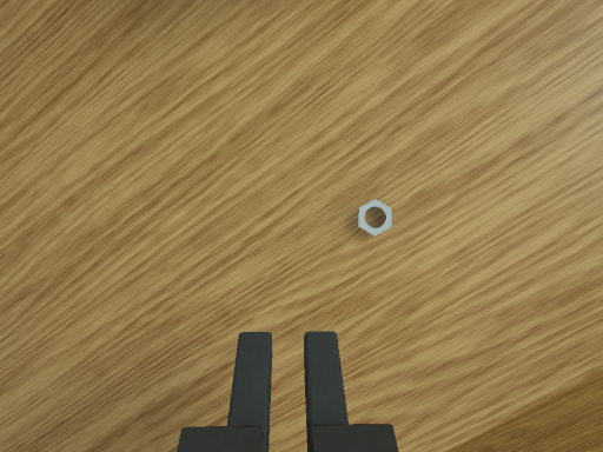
The camera sees the nut at x=364, y=223 at a depth of 0.209m.
The range offset of the point at x=107, y=403 beyond the point at x=402, y=174 is 0.042m.
The point at x=116, y=193 and the point at x=379, y=146 differ in depth, and the closer of them is the point at x=379, y=146.
The Euclidean distance from the point at x=116, y=193 to the nut at x=364, y=223 measures 0.147m.
Between the point at x=157, y=367 and the point at x=379, y=146, the distance is 0.180m.
The distance between the camera and the point at x=211, y=44 comes out to 0.230m.
